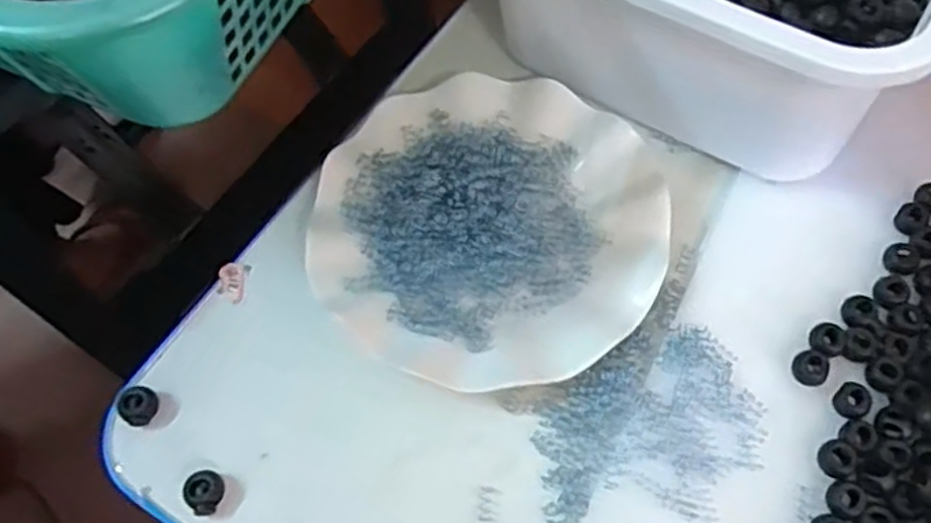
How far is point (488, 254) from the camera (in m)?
0.410
